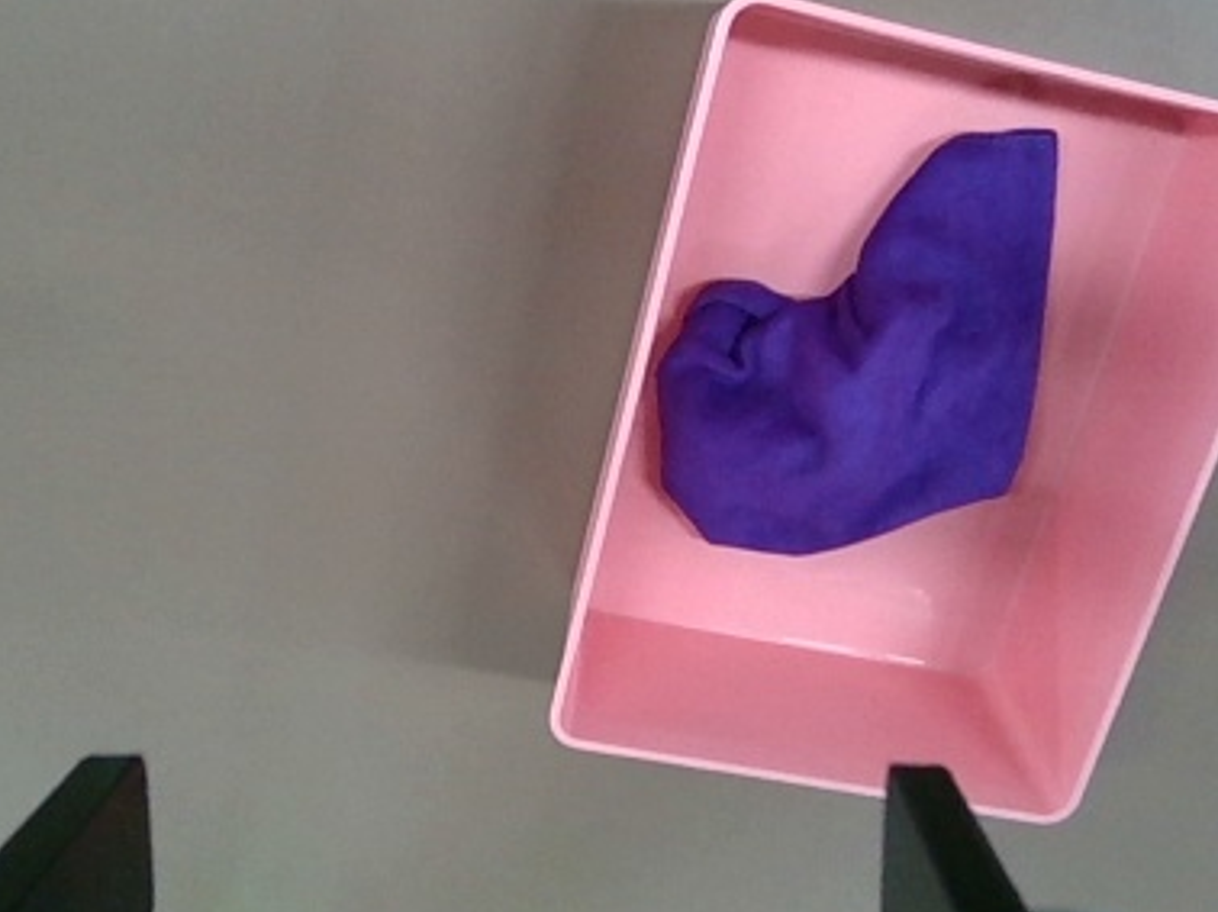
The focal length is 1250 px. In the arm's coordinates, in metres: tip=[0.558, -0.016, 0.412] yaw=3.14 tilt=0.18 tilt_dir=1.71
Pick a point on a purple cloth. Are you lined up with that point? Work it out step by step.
Purple cloth: at (832, 420)
Going straight down, the gripper lands at: (555, 203)
Gap right in the image ≈ 0.124 m
Gap up in the image ≈ -0.096 m
Image right, in the arm's axes = (cos(yaw), sin(yaw)) = (cos(3.14), sin(3.14)) = (-1.000, 0.002)
Image up, in the arm's axes = (-sin(yaw), cos(yaw)) = (-0.002, -1.000)
Move = gap right × image right + gap up × image up = 0.124 × (-1.000, 0.002) + (-0.096) × (-0.002, -1.000) = (-0.124, 0.096) m
Target = tip + move = (0.558, -0.016) + (-0.124, 0.096) = (0.434, 0.080) m
Length of the move = √((-0.124)² + 0.096²) = 0.157 m
Lined up (within 0.02 m)? 0.157 ≥ 0.02, so no
